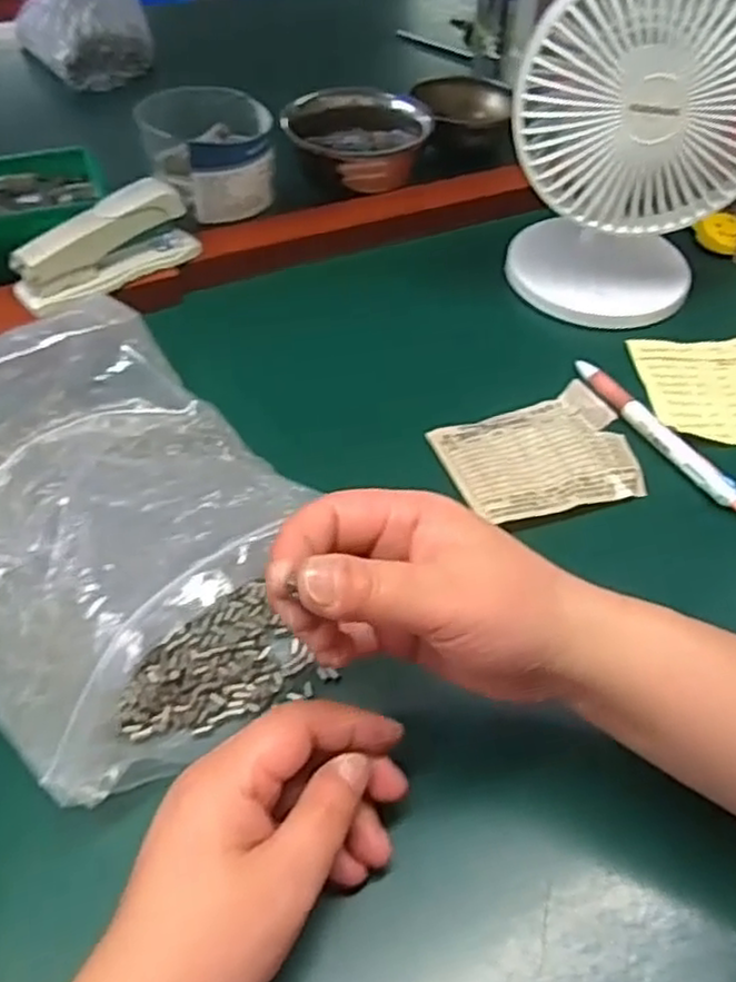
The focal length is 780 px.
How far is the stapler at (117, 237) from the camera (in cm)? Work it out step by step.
Edges: (16, 282), (186, 212)
Real size ≈ 12.4 cm
Size in pixels = √((186 - 16)² + (282 - 212)²) = 184 px
Distance from the camera = focal length × real size / size in pixels = 780 × 12.4 / 184 = 52.6 cm
